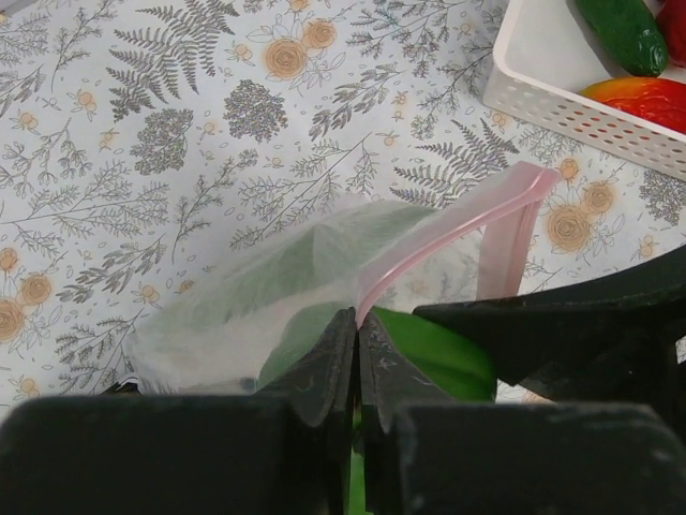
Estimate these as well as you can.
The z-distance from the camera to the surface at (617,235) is 42.4 cm.
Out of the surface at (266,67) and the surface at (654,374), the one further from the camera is the surface at (266,67).
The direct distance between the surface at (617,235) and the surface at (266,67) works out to 37.2 cm.
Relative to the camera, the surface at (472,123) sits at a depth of 43.5 cm.
